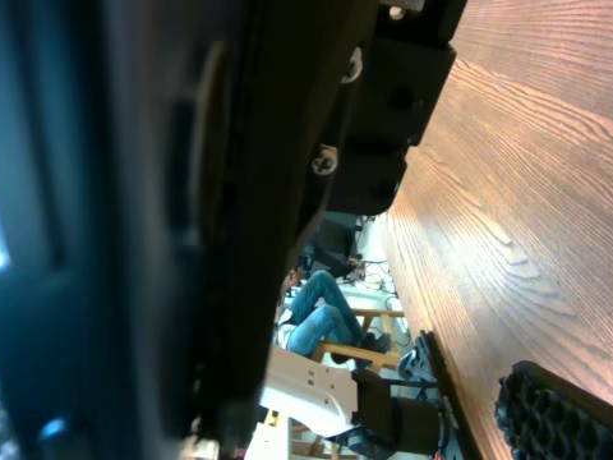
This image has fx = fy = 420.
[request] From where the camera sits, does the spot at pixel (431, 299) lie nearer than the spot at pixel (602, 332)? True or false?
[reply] false
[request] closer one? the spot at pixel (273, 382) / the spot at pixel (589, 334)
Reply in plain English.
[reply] Comparing the spot at pixel (273, 382) with the spot at pixel (589, 334), the nearer to the camera is the spot at pixel (589, 334).
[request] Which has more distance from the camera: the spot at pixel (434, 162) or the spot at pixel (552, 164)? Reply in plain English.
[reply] Between the spot at pixel (552, 164) and the spot at pixel (434, 162), the one lying at greater depth is the spot at pixel (434, 162).
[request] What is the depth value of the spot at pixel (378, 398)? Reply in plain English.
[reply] The spot at pixel (378, 398) is at a depth of 487 mm.
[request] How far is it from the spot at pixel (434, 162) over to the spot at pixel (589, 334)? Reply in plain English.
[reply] The spot at pixel (589, 334) lies at a distance from the spot at pixel (434, 162) of about 443 mm.
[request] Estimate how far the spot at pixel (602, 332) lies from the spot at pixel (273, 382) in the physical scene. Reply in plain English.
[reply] A string stretched from the spot at pixel (273, 382) to the spot at pixel (602, 332) would measure 301 mm.
